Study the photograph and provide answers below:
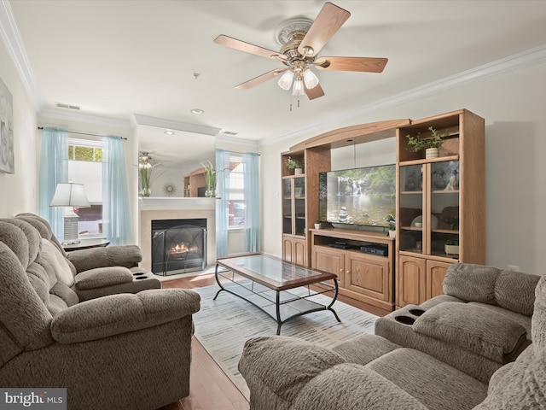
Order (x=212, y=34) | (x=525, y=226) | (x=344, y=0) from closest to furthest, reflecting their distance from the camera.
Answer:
(x=344, y=0)
(x=212, y=34)
(x=525, y=226)

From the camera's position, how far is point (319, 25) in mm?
1717

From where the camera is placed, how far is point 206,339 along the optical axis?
2.57 m

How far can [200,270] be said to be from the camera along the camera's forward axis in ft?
16.5

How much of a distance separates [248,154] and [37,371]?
525 centimetres

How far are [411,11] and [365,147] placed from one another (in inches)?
84.2

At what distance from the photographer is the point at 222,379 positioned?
200 centimetres

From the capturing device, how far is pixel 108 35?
2.26m

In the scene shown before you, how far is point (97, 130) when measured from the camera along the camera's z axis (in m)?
4.44

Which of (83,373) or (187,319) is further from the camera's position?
(187,319)

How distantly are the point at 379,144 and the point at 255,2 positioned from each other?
2.59 metres

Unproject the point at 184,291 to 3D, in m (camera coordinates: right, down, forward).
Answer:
(-0.52, 0.51, 1.63)

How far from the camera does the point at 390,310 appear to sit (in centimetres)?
317

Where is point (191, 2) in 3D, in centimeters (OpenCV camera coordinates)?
(-56, -139, 192)

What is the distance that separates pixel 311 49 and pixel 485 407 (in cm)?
212

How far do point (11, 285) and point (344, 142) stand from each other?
3636 millimetres

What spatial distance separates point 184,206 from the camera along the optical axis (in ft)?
16.2

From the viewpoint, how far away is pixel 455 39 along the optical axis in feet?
7.79

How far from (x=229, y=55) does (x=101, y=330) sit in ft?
7.84

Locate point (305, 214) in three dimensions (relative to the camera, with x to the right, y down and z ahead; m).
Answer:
(0.51, 0.15, 4.32)

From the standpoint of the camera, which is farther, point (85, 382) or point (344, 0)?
point (344, 0)

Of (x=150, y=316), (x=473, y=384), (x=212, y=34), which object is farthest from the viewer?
(x=212, y=34)

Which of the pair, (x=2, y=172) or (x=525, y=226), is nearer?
(x=2, y=172)
